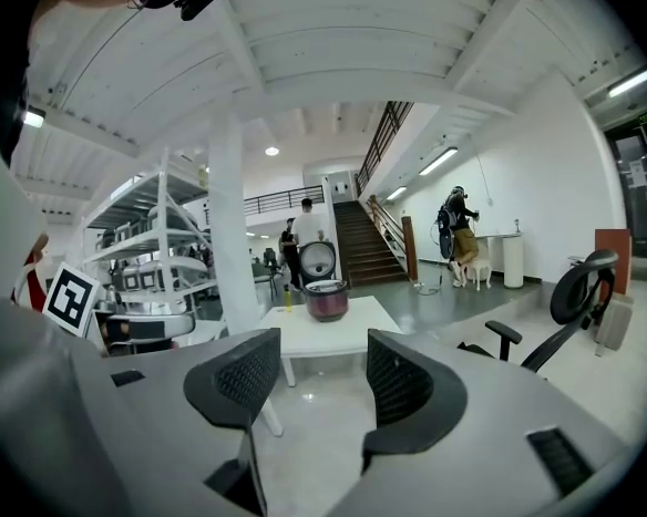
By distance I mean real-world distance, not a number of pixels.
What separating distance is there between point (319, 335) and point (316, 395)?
835 mm

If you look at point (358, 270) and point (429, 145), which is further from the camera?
point (358, 270)

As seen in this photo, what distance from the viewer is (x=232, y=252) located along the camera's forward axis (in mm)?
1221

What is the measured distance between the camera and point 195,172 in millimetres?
1101

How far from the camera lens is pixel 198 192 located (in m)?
1.26

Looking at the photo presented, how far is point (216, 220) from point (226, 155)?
582mm

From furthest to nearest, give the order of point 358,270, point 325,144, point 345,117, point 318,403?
point 325,144 → point 345,117 → point 358,270 → point 318,403

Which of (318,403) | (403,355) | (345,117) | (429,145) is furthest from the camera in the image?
(345,117)

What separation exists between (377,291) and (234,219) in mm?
2517

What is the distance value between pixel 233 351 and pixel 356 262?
3.86 m

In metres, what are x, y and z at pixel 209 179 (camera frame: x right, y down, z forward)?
(-0.978, -0.670, 1.179)

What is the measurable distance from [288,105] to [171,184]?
1.32 m

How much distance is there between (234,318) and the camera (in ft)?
4.12

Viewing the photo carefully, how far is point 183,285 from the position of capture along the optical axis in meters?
0.96

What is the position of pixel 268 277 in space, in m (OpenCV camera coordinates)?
(-1.097, 0.385, 3.243)

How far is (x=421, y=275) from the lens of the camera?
3345 mm

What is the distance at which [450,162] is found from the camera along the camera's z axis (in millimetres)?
2720

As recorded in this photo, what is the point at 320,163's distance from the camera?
6228 millimetres

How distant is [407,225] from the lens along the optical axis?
306.7cm

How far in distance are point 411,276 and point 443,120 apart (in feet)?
8.92

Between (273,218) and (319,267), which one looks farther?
(273,218)

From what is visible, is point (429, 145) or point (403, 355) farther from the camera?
point (429, 145)

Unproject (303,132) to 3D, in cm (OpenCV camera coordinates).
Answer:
(-77.8, -488.5, 545.6)
